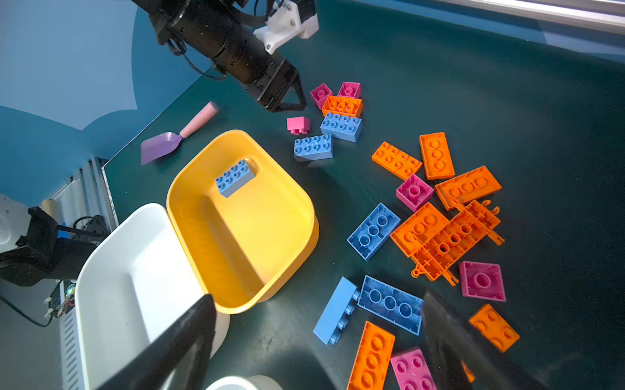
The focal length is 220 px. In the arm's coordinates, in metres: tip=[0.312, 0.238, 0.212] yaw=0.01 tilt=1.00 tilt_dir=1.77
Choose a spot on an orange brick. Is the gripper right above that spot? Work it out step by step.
Orange brick: at (372, 360)
Going straight down, the gripper lands at: (357, 306)
Error right in the picture ~ 0.011 m
Error up in the picture ~ -0.046 m
Picture right, in the arm's axes = (cos(yaw), sin(yaw)) = (cos(0.01), sin(0.01)) = (1.000, 0.010)
Picture up, in the arm's axes = (-sin(yaw), cos(yaw)) = (-0.010, 1.000)
Move = error right * picture right + error up * picture up = 0.011 * (1.000, 0.010) + (-0.046) * (-0.010, 1.000) = (0.011, -0.046) m
Target = tip + move = (0.312, 0.238) + (0.011, -0.046) = (0.323, 0.192) m
Distance to move = sqrt(0.011**2 + (-0.046)**2) = 0.047 m
Lined up (within 0.02 m)? 0.047 >= 0.02, so no
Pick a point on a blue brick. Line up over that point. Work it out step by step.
Blue brick: at (372, 233)
Going straight down, the gripper lands at: (357, 306)
Error right in the picture ~ 0.027 m
Error up in the picture ~ 0.078 m
Picture right, in the arm's axes = (cos(yaw), sin(yaw)) = (cos(0.01), sin(0.01)) = (1.000, 0.010)
Picture up, in the arm's axes = (-sin(yaw), cos(yaw)) = (-0.010, 1.000)
Move = error right * picture right + error up * picture up = 0.027 * (1.000, 0.010) + 0.078 * (-0.010, 1.000) = (0.026, 0.078) m
Target = tip + move = (0.312, 0.238) + (0.026, 0.078) = (0.338, 0.316) m
Distance to move = sqrt(0.026**2 + 0.078**2) = 0.082 m
Lined up already (within 0.02 m)? 0.082 >= 0.02, so no
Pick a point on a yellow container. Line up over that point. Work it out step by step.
Yellow container: at (248, 236)
Going straight down, the gripper lands at: (357, 306)
Error right in the picture ~ -0.161 m
Error up in the picture ~ 0.093 m
Picture right, in the arm's axes = (cos(yaw), sin(yaw)) = (cos(0.01), sin(0.01)) = (1.000, 0.010)
Picture up, in the arm's axes = (-sin(yaw), cos(yaw)) = (-0.010, 1.000)
Move = error right * picture right + error up * picture up = -0.161 * (1.000, 0.010) + 0.093 * (-0.010, 1.000) = (-0.162, 0.091) m
Target = tip + move = (0.312, 0.238) + (-0.162, 0.091) = (0.150, 0.329) m
Distance to move = sqrt((-0.162)**2 + 0.091**2) = 0.186 m
Lined up already (within 0.02 m)? 0.186 >= 0.02, so no
